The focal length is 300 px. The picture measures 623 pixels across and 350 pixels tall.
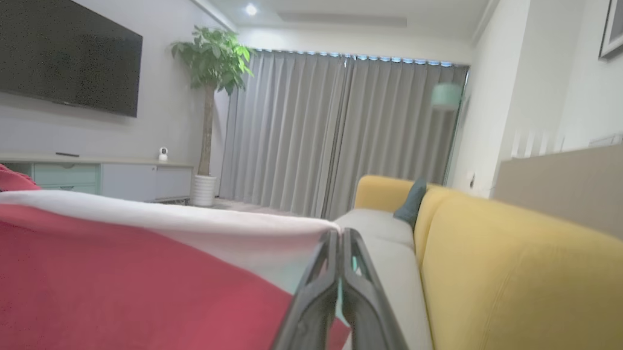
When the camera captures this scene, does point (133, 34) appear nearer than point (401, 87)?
Yes

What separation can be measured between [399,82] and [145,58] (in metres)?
2.713

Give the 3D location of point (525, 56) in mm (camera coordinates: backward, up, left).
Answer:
(-1598, 653, -1168)

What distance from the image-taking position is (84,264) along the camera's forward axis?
157 mm

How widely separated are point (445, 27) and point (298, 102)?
191.9 cm

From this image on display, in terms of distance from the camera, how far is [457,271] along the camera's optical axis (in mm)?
668

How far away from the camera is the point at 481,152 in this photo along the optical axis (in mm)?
2024

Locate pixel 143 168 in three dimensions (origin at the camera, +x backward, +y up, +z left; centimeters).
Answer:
(-269.4, 5.1, 143.7)

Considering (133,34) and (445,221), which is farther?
(133,34)

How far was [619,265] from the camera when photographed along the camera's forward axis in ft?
1.305

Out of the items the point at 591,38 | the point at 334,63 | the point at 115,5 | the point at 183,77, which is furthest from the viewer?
the point at 334,63

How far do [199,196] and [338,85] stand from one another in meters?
2.174

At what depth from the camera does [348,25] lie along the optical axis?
3.888m

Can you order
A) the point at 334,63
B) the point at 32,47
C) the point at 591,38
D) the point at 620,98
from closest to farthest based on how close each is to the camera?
1. the point at 620,98
2. the point at 591,38
3. the point at 32,47
4. the point at 334,63

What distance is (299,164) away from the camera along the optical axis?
4.062 m

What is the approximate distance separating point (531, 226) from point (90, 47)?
3.038m

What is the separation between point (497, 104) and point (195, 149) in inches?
128.41

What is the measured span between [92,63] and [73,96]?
306mm

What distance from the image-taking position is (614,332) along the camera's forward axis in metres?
0.376

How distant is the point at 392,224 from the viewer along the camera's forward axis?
6.826ft

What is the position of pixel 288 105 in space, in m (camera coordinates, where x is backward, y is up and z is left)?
(-4.132, 0.900, 0.298)

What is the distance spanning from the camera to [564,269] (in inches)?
16.31

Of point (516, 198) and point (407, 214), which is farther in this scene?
point (407, 214)
